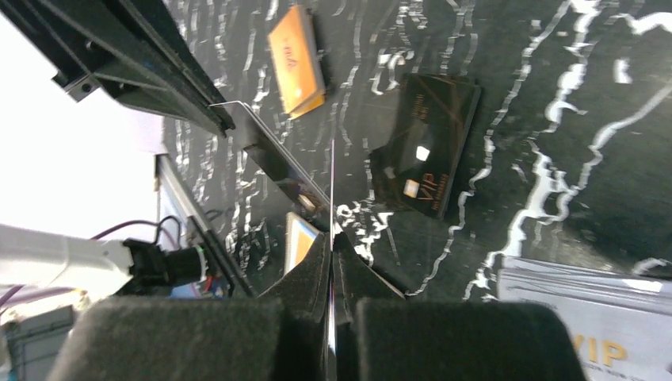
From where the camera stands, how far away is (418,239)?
0.252 metres

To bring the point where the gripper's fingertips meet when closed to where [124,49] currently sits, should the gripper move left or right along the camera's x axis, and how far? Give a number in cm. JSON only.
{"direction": "left", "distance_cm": 10.0}

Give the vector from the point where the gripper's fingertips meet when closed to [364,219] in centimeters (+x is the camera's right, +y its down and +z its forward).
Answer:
(2.5, 0.3, 14.4)

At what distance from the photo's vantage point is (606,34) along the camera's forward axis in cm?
15.7

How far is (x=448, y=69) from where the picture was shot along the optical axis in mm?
219

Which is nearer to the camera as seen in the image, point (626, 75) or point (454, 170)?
point (626, 75)

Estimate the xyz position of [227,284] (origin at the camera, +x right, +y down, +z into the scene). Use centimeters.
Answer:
(-17.5, 14.4, 54.8)

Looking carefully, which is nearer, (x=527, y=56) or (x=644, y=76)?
(x=644, y=76)

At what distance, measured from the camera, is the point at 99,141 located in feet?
2.258

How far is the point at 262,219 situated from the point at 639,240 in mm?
361

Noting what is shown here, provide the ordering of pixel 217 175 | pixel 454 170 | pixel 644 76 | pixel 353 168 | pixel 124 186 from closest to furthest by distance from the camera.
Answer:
pixel 644 76 → pixel 454 170 → pixel 353 168 → pixel 217 175 → pixel 124 186

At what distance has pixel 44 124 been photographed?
61.8 cm

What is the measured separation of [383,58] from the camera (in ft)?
0.843

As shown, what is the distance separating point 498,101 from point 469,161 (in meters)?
0.038

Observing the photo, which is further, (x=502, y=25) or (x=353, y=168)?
(x=353, y=168)

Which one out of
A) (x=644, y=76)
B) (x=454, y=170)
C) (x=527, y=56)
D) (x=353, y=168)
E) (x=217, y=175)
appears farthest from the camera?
(x=217, y=175)

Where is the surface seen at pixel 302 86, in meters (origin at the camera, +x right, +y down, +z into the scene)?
(-0.032, -0.099, 0.316)

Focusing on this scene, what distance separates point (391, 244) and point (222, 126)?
0.155m

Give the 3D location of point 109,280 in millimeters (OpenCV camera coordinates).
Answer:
(-312, 119, 469)

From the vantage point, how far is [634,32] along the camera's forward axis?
0.150 m

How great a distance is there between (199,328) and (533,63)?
207mm

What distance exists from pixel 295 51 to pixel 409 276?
22.4cm

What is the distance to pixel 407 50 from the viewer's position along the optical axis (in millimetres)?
241

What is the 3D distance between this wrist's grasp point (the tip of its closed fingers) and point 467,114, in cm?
11.7

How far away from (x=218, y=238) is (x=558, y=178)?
497 millimetres

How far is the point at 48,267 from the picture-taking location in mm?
403

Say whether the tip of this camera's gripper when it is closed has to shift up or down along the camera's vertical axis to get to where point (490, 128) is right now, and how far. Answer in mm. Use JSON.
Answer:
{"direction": "up", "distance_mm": 58}
